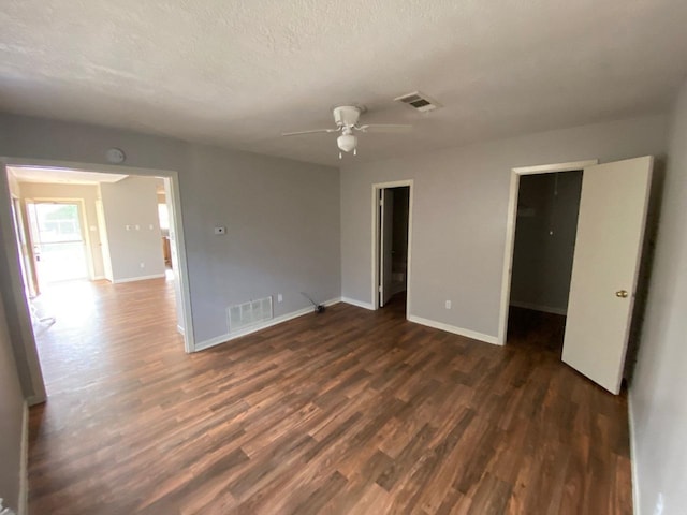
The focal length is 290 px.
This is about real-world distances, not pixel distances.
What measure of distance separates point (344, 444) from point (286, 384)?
2.98 ft

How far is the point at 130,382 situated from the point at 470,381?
326 centimetres

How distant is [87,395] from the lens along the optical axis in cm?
255

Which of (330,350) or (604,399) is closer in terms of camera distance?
(604,399)

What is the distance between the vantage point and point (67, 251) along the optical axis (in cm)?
723

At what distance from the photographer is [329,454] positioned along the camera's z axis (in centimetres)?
191

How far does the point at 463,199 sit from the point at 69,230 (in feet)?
30.4

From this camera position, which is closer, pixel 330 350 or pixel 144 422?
pixel 144 422

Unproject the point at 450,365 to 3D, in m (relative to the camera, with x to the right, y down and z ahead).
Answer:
(1.13, 1.14, 3.01)

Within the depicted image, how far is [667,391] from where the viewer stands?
1446 millimetres

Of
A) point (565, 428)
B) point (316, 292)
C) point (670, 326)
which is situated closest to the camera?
point (670, 326)

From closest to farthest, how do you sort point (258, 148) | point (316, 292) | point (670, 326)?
1. point (670, 326)
2. point (258, 148)
3. point (316, 292)

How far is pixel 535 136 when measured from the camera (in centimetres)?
297

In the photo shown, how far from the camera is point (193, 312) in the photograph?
336 centimetres

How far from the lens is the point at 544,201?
4531 mm

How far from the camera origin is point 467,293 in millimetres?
3658

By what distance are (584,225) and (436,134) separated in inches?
65.8

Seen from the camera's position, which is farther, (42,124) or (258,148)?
(258,148)

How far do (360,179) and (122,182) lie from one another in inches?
243

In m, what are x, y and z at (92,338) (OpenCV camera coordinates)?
(-3.28, 1.06, 3.74)

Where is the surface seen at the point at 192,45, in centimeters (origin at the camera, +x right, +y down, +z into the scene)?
(-73, -103, 138)

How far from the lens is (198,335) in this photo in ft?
11.2

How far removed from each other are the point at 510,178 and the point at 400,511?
3.18 m
